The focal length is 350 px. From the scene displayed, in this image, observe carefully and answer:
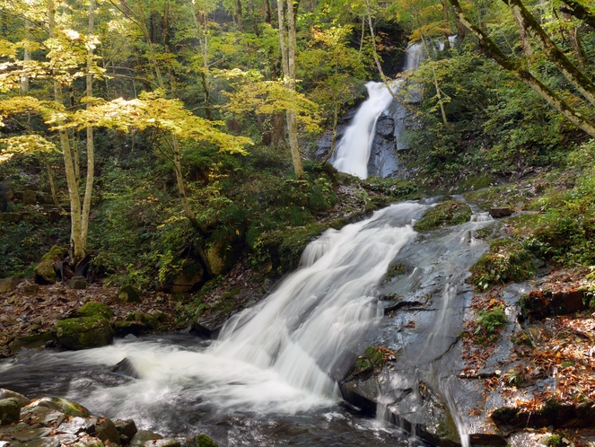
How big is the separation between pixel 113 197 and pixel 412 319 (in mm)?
12617

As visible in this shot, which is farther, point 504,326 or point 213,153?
point 213,153

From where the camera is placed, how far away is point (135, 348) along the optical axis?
8.02 m

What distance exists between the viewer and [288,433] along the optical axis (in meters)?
4.99

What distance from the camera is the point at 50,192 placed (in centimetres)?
1466

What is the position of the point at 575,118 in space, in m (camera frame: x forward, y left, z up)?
(4.98, -3.97, 1.49)

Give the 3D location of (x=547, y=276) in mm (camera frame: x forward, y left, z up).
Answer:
(5668, -4059, -851)

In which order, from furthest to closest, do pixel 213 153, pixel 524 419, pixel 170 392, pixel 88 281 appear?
1. pixel 213 153
2. pixel 88 281
3. pixel 170 392
4. pixel 524 419

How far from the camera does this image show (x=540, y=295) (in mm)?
5246

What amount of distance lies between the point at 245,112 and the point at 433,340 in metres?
13.7

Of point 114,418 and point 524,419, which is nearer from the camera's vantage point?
point 524,419

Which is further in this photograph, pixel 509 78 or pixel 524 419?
pixel 509 78

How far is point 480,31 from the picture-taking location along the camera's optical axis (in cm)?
536

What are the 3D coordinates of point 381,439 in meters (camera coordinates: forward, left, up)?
(4.68, -1.13, -2.89)

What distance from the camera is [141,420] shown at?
5352 millimetres

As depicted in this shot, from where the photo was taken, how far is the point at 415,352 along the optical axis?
17.9ft

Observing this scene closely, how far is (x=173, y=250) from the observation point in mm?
10781

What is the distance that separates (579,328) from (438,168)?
1126 centimetres

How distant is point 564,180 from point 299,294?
24.6 ft

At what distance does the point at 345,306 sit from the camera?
7.14 metres

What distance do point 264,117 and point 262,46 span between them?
10.7ft

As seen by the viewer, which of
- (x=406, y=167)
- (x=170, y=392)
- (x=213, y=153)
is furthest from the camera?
(x=406, y=167)

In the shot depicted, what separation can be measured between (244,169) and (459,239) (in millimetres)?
8128
